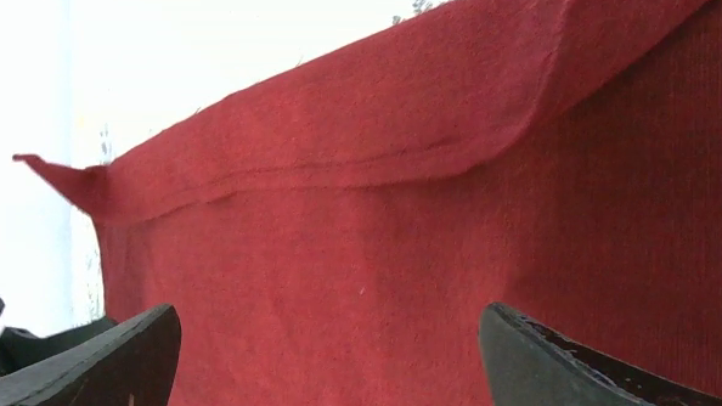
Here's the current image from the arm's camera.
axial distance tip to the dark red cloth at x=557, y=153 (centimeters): 3
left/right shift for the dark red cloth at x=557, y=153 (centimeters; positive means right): +6
